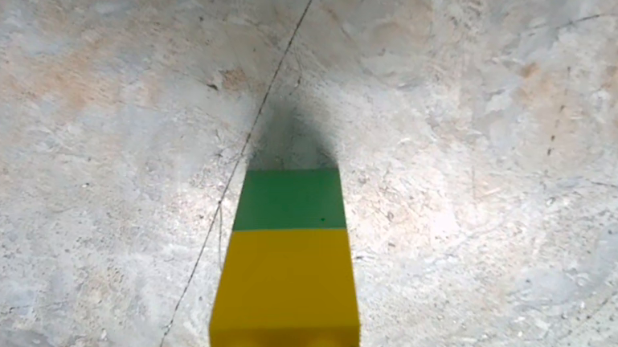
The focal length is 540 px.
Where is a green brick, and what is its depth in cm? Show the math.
Pixel: (284, 198)
Edge pixels: (239, 200), (342, 198)
Size in pixels = √((342 − 239)² + (200 − 198)²) = 103 px
Real size ≈ 3.1 cm
Depth = focal length × real size ÷ size in pixels = 540 × 3.1 ÷ 103 = 16.3 cm
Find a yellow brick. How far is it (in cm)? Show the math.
Pixel: (284, 309)
Edge pixels: (214, 301), (356, 301)
Size in pixels = 356 − 214 = 142 px
Real size ≈ 3.2 cm
Depth = focal length × real size ÷ size in pixels = 540 × 3.2 ÷ 142 = 12.2 cm
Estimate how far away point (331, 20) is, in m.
0.164
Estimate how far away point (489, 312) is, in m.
0.202
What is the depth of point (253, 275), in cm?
12.9
